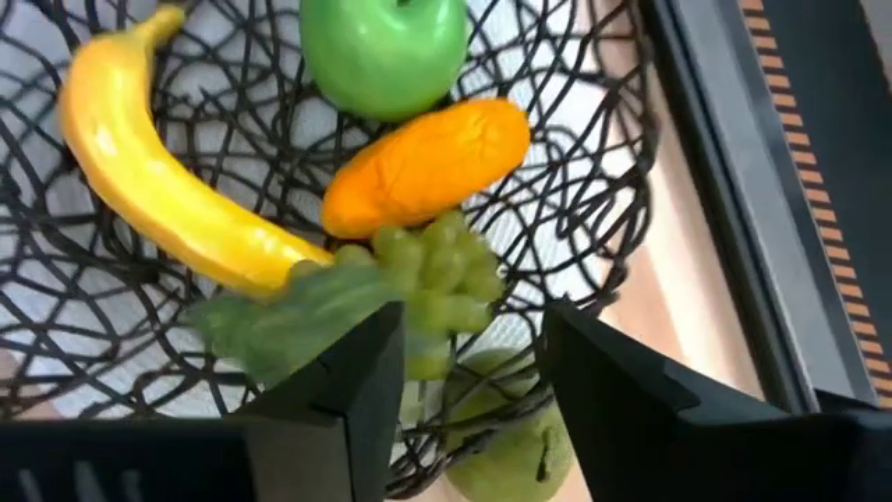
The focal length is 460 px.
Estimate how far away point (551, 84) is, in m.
0.293
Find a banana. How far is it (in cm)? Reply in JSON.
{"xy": [166, 181], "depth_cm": 19.6}
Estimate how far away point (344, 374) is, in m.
0.070
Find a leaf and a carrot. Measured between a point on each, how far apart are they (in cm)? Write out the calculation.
Leaf: pixel (310, 321), depth ≈ 16.5 cm
Carrot: pixel (424, 159), depth ≈ 20.8 cm
Offset in the image plane ≈ 7.8 cm
Depth offset = 20.8 - 16.5 = 4.3 cm
Distance = sqrt(offset in the image plane^2 + depth offset^2) = sqrt(7.8^2 + 4.3^2) = 8.9 cm
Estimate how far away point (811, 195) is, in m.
1.406
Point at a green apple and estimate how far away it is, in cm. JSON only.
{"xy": [383, 50], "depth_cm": 19.5}
